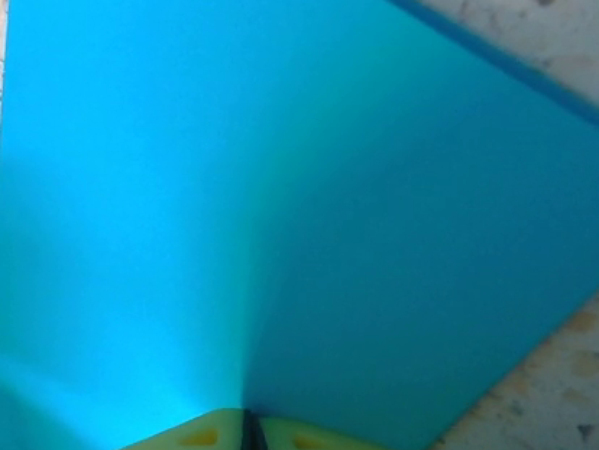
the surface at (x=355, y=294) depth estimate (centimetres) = 7.1
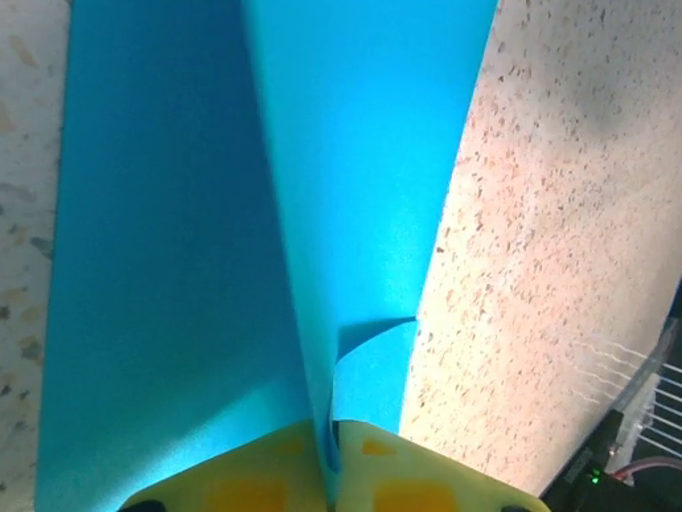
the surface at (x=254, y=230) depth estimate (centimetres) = 9.0
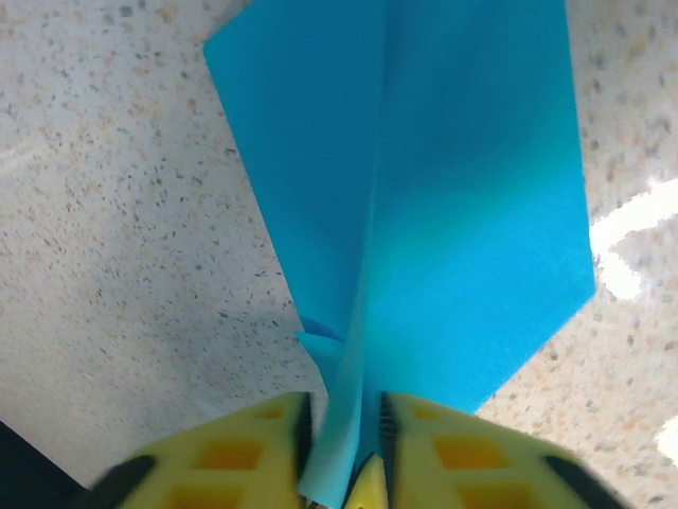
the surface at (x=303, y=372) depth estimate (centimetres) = 19.4
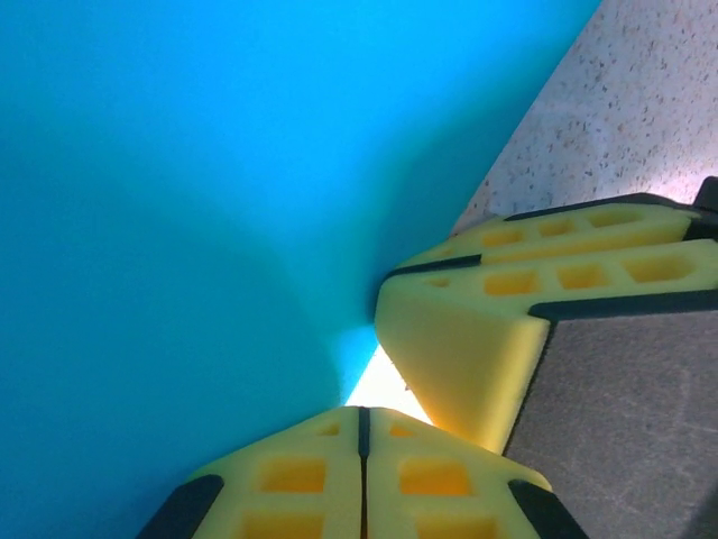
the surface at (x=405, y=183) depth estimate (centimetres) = 9.6
